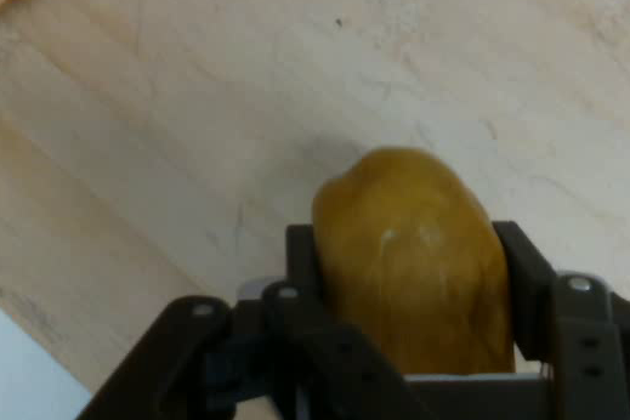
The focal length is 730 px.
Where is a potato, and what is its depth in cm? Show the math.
Location: (412, 257)
Opposite edges: (323, 269), (504, 255)
Size in the image = sqrt((504 - 323)^2 + (269 - 255)^2) = 182 px
Real size ≈ 4.0 cm
Depth = focal length * real size / size in the image = 730 * 4.0 / 182 = 16.0 cm
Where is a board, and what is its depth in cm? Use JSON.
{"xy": [261, 106], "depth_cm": 22.0}
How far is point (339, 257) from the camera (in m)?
0.163
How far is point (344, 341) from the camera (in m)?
0.118
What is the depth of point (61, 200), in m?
0.214
